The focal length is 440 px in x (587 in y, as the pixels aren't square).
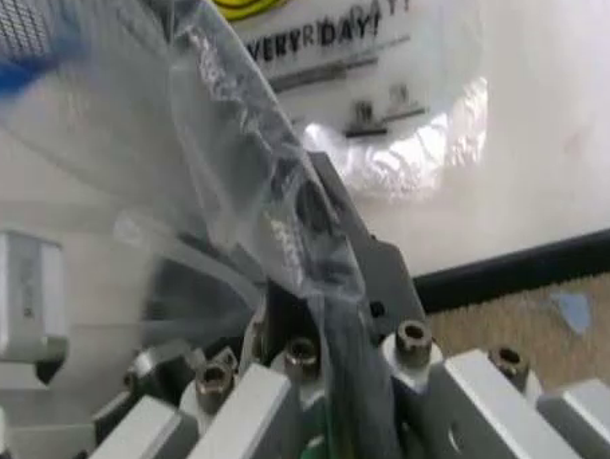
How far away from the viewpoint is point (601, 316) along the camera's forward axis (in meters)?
0.54

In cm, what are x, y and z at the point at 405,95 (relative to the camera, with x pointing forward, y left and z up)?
(38.7, -8.8, 8.8)

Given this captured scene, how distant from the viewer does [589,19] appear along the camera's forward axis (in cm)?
44.1

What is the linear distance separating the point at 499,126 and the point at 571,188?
122 mm

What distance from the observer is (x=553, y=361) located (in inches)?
20.16

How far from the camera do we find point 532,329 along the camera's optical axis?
54.5 centimetres

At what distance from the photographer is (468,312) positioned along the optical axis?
1.898 feet

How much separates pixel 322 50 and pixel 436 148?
0.396 ft

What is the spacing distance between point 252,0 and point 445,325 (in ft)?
1.27

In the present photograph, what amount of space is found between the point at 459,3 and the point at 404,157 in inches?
4.20

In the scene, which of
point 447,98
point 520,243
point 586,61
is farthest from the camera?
point 520,243

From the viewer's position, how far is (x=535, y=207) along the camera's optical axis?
536 mm

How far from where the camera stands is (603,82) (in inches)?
18.55

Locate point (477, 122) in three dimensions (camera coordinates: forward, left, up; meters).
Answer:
(0.376, -0.147, 0.068)

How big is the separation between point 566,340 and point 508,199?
5.62 inches

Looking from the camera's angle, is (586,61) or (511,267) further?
(511,267)

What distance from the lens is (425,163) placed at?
40.1cm

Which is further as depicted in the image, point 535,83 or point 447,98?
point 535,83

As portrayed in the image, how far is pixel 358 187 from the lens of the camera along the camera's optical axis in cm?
42.7

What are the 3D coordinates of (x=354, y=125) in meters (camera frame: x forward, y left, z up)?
(0.415, -0.047, 0.074)

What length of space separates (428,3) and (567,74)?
210mm

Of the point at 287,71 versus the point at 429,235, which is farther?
the point at 429,235

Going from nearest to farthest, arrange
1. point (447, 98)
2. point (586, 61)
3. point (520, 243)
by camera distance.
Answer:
point (447, 98) → point (586, 61) → point (520, 243)
